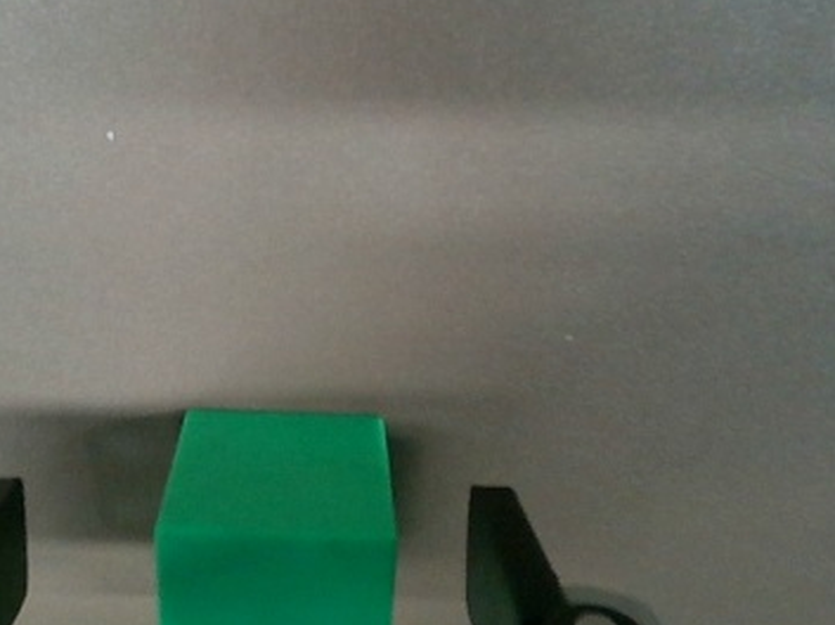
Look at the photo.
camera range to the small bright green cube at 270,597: 12.8 centimetres
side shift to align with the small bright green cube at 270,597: right by 0.6 centimetres
